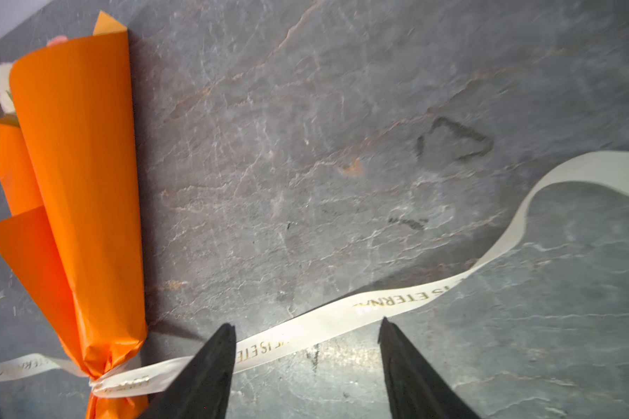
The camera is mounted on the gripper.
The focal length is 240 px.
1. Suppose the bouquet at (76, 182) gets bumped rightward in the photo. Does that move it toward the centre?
yes
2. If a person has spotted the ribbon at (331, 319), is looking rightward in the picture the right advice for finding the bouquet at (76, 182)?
no
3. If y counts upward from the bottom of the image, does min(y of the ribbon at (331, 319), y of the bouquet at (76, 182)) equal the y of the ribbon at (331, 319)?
yes
